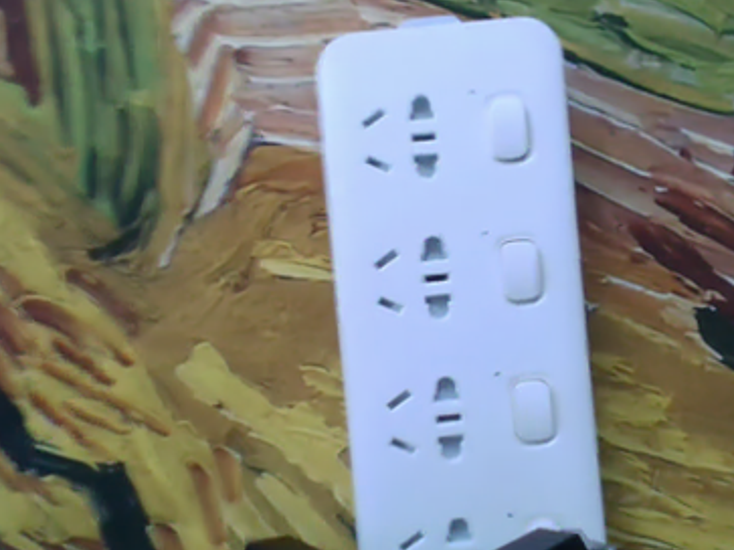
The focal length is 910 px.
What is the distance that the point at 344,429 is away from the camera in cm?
29.2

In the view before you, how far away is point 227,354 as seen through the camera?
0.968ft

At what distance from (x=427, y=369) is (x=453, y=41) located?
0.095m

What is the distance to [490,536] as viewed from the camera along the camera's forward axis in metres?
0.260

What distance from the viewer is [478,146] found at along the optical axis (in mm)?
264

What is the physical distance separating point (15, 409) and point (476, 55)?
7.13 inches

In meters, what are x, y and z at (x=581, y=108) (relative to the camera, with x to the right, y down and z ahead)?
(0.069, -0.054, 0.291)

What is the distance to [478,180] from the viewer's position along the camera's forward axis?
0.263m

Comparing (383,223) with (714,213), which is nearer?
(383,223)

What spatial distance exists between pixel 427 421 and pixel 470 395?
0.047 ft

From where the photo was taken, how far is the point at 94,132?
0.981 feet

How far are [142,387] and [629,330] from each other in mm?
157

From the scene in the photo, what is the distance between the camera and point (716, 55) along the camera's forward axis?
0.289 meters

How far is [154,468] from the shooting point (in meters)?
0.295

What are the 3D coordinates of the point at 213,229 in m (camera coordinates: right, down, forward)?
(-0.049, -0.014, 0.296)

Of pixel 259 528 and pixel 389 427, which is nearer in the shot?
pixel 389 427

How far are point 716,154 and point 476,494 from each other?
0.436ft

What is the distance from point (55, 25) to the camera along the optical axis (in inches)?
11.81

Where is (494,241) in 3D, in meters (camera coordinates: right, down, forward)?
(0.037, -0.010, 0.263)

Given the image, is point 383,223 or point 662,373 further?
point 662,373

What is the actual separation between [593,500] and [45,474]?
6.73 inches
